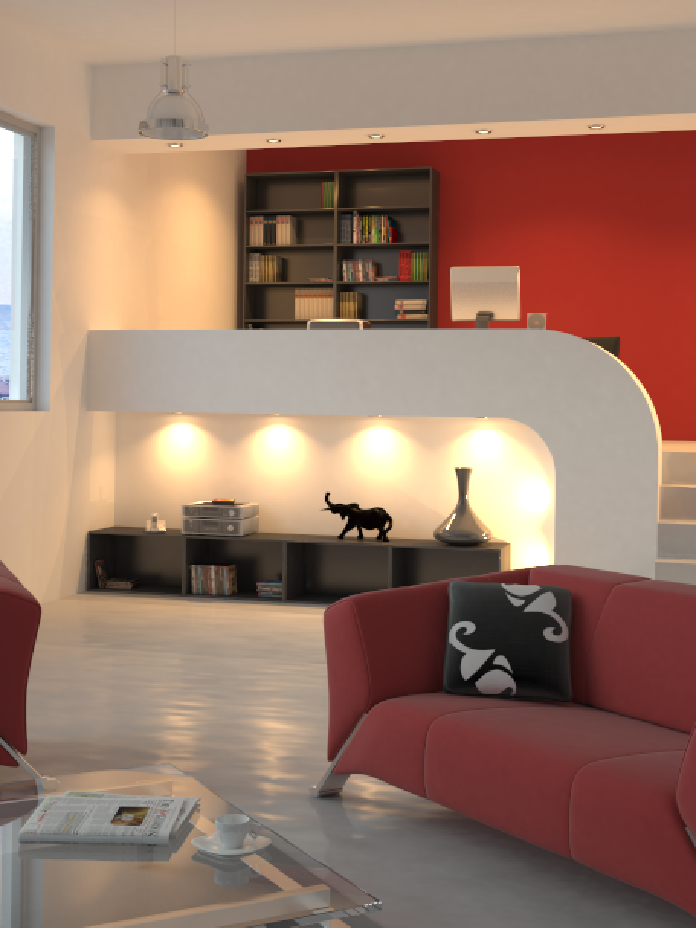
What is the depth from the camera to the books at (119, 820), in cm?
319.7
